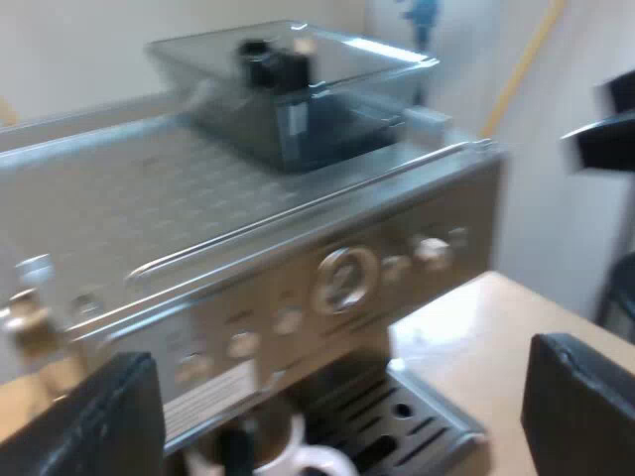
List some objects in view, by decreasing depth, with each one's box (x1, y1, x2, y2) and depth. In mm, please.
- transparent bean hopper: [149, 21, 438, 172]; 349 mm
- silver espresso machine: [0, 22, 504, 476]; 312 mm

